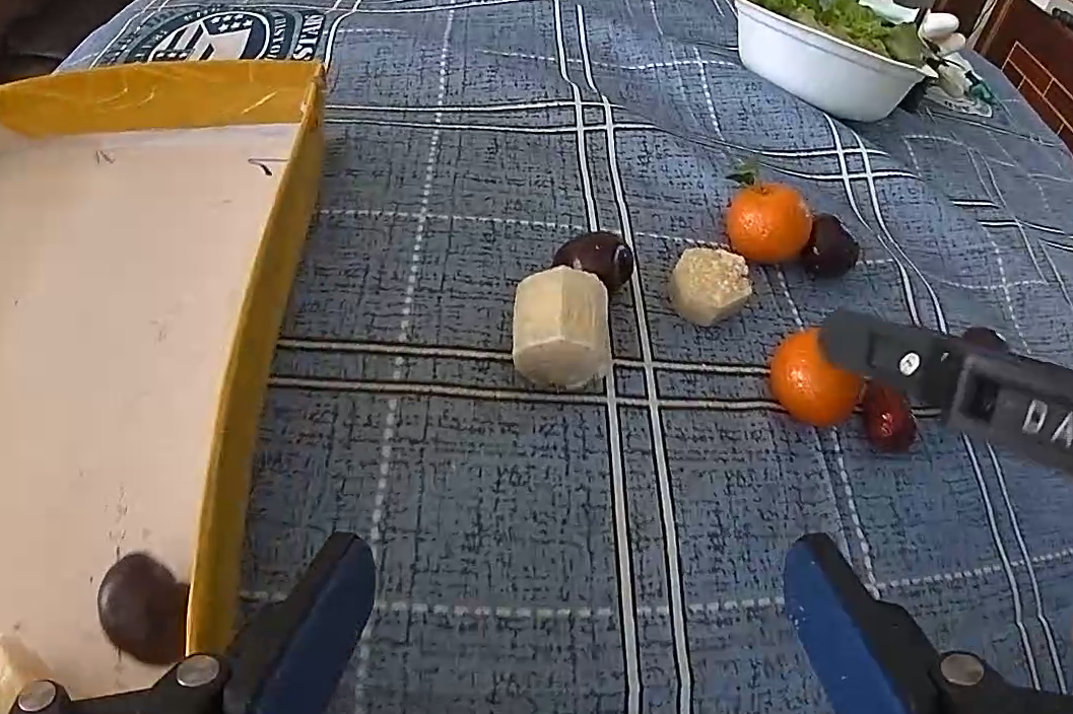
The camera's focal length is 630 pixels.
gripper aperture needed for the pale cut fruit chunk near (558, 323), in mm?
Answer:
Approx. 30 millimetres
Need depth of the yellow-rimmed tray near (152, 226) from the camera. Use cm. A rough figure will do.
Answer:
Approx. 21 centimetres
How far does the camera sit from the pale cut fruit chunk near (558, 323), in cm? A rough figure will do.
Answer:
Approx. 19 centimetres
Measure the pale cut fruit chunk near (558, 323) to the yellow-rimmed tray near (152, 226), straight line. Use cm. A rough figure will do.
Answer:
Approx. 18 centimetres
